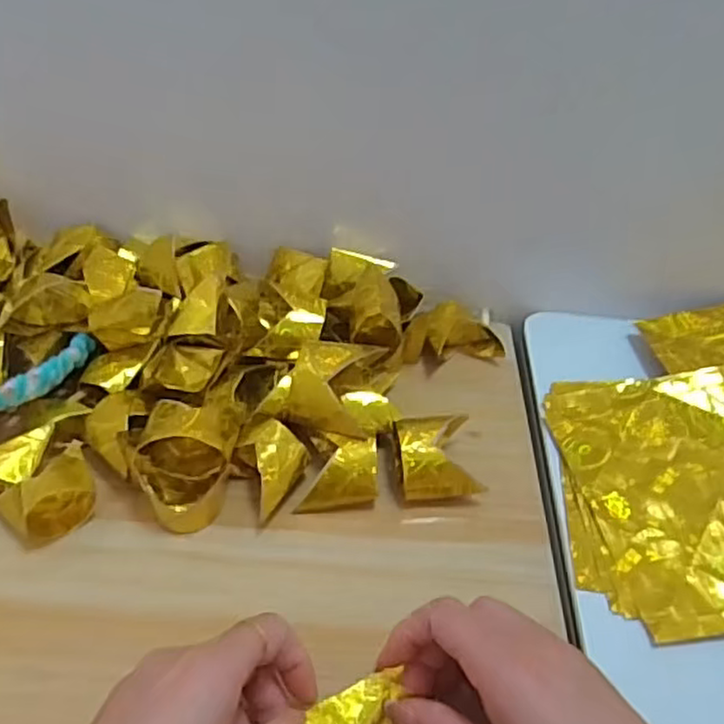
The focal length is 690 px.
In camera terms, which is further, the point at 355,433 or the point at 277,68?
the point at 277,68

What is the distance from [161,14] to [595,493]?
476mm

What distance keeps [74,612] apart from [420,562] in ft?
0.57

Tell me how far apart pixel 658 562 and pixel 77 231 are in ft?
1.38

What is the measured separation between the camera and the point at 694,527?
366mm

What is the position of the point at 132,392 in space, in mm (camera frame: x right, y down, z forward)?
(-135, 18, 407)

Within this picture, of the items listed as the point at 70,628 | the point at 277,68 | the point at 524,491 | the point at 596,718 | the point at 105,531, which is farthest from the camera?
the point at 277,68

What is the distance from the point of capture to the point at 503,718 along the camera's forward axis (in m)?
0.25

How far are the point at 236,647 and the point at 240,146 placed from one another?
16.83 inches

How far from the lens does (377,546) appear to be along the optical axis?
14.62 inches

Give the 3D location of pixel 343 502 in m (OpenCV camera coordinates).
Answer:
(-0.010, 0.077, 0.377)

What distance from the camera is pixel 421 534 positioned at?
14.96 inches

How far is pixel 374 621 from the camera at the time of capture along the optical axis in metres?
0.34

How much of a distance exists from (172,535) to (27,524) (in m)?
0.07

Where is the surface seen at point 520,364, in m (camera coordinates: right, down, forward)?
(0.113, 0.002, 0.492)

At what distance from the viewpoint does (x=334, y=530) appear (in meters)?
0.38

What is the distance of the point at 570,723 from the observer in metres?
0.24

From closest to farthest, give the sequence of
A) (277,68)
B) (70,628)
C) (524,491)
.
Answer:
(70,628), (524,491), (277,68)

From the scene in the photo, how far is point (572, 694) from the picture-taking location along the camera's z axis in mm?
253

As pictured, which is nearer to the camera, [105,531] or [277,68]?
[105,531]

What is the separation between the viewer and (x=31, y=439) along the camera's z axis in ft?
1.24

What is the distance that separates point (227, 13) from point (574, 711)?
0.54 m

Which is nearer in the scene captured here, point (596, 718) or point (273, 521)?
point (596, 718)
